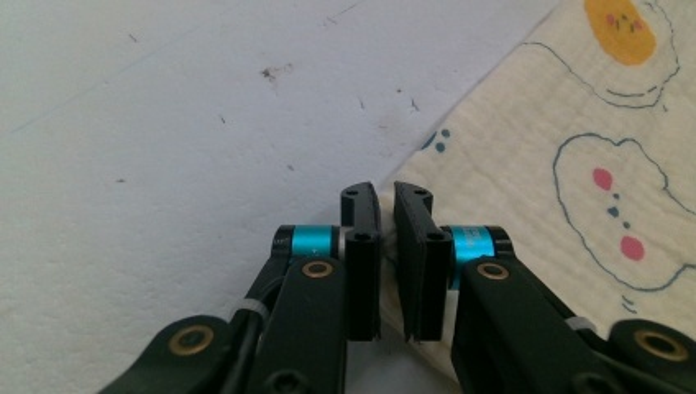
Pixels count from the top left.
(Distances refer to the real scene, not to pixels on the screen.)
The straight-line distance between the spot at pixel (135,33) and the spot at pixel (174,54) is 0.8 inches.
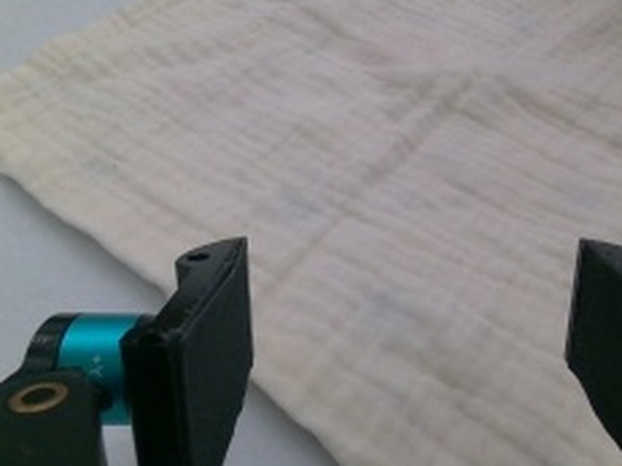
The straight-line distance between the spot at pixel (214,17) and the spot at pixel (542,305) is 8.2 inches.
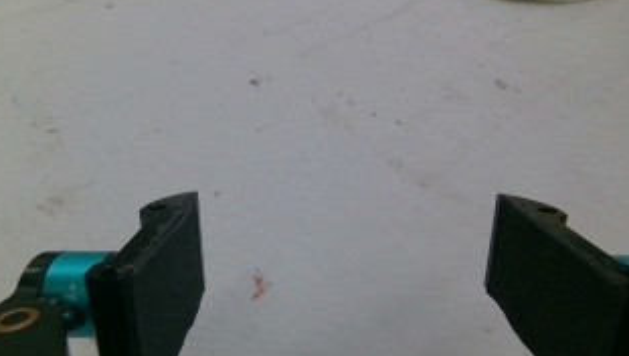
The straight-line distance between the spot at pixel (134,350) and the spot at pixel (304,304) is 3.9 inches.
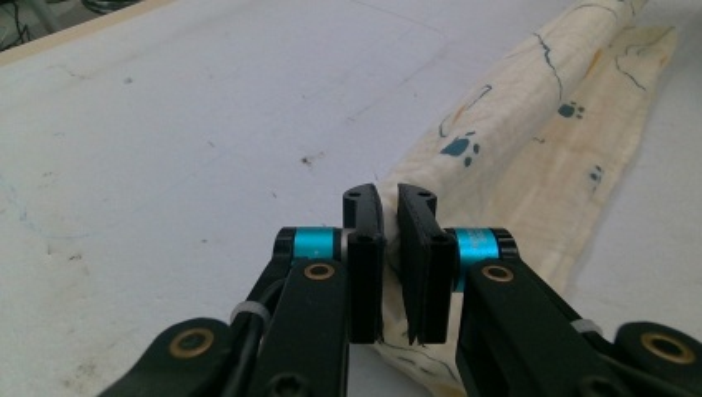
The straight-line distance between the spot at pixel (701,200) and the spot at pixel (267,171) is 8.4 inches.
